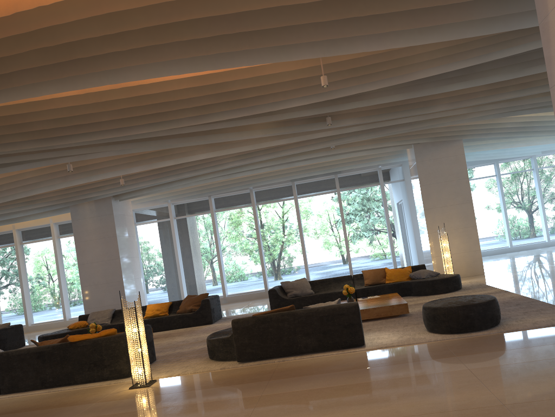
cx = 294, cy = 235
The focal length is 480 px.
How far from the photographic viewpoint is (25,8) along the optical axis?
443cm

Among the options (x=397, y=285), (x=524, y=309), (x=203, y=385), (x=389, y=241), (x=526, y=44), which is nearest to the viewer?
(x=203, y=385)

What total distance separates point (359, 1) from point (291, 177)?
31.8 ft

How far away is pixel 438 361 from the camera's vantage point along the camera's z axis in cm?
495

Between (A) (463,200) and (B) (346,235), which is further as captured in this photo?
(B) (346,235)

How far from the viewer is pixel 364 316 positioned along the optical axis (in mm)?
7865

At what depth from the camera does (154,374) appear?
636 cm

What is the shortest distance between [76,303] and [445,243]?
12169 millimetres

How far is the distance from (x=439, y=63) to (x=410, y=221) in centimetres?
880

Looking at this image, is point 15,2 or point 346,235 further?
point 346,235

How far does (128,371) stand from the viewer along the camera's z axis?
641 centimetres

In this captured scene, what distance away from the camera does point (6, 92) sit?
542 cm

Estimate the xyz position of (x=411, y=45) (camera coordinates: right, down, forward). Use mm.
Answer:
(1373, -2227, 5616)

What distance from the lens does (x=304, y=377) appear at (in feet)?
16.8

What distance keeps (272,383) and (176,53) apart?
367 cm

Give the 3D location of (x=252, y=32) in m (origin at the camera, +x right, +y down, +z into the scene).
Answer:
(-0.45, -2.21, 5.22)

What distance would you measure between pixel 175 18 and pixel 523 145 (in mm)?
13700

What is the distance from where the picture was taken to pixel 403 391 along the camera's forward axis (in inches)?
164

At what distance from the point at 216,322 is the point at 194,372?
15.7 feet

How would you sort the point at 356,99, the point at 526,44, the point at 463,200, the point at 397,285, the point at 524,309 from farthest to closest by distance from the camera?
the point at 463,200
the point at 397,285
the point at 356,99
the point at 524,309
the point at 526,44

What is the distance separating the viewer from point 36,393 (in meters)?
6.38

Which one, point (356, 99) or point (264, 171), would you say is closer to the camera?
point (356, 99)

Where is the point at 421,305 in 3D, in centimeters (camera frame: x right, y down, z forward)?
(230, 125, 864)
